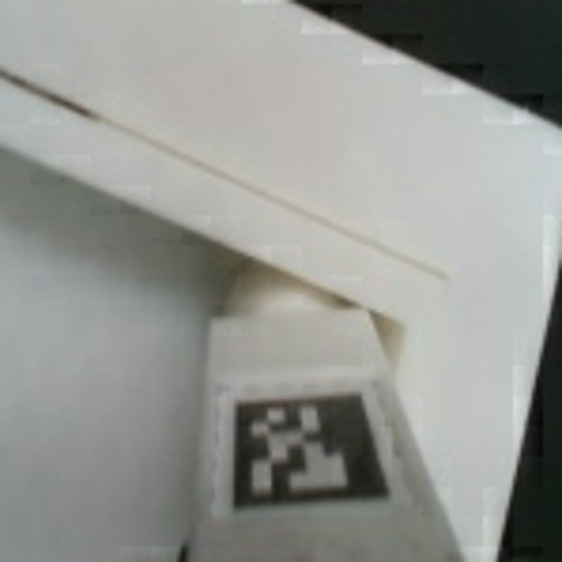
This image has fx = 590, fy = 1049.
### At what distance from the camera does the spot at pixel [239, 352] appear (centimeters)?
Approximately 9.6 centimeters

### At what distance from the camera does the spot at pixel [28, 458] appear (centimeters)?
Approximately 14.8 centimeters

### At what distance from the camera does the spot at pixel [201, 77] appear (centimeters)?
Approximately 10.9 centimeters

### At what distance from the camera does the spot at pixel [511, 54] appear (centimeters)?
Approximately 13.8 centimeters

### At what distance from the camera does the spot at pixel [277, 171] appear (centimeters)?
Approximately 11.2 centimeters

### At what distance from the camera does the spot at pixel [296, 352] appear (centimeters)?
Approximately 9.6 centimeters

